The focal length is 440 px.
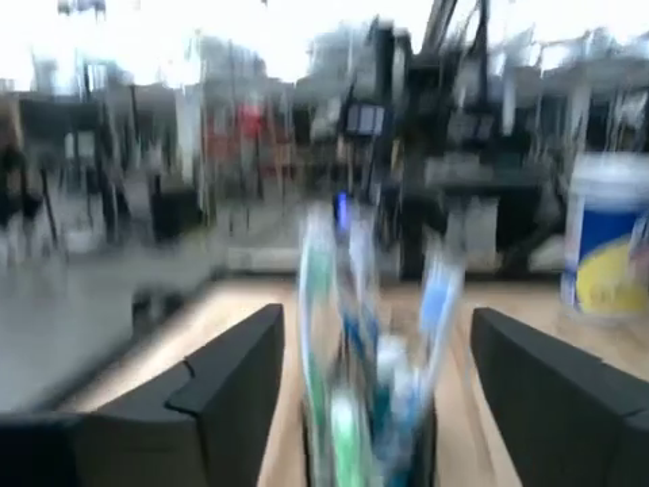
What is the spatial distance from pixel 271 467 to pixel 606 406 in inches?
13.83

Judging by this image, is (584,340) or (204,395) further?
(584,340)

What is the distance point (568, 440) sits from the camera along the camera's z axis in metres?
0.067

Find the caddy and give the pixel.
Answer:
(364, 405)

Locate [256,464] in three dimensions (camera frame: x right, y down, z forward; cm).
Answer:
(-1.3, 4.3, 8.5)

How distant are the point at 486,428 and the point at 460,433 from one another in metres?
0.026

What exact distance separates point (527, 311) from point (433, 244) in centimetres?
19.3

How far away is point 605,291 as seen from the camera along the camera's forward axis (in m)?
0.563

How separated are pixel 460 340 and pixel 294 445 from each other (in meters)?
0.265

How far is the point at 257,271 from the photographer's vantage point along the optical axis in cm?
79.7

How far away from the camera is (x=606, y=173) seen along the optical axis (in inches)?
21.00

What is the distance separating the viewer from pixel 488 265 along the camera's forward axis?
2.467ft

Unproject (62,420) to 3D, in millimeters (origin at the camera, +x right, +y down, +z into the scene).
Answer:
(-21, 14, 35)

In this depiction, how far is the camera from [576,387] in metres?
0.065

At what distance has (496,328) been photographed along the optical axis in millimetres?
90

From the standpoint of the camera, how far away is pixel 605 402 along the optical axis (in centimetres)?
6.0

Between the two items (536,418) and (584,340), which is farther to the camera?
(584,340)

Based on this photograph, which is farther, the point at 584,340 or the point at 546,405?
the point at 584,340
